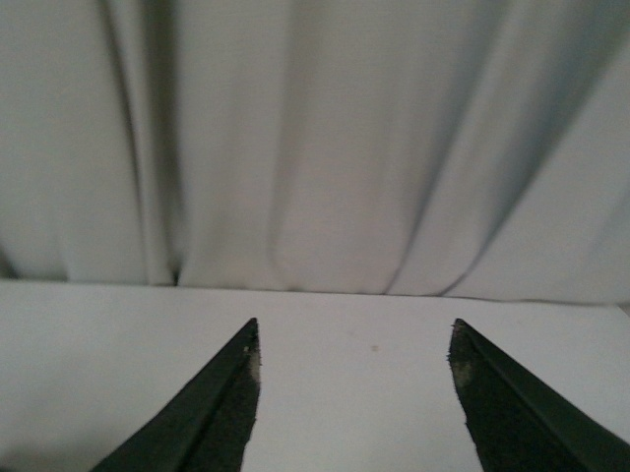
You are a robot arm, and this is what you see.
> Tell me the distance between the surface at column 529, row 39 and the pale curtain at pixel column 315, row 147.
8.2 inches
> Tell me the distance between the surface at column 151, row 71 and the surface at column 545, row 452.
14.7 inches
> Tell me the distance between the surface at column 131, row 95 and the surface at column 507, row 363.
14.3 inches
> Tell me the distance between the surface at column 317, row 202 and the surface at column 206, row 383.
14.6 inches
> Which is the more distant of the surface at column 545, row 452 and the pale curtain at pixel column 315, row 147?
The pale curtain at pixel column 315, row 147
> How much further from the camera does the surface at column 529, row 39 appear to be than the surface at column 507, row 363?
9.8 inches
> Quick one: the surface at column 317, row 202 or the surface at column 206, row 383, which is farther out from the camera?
The surface at column 317, row 202
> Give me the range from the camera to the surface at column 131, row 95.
13.5 inches
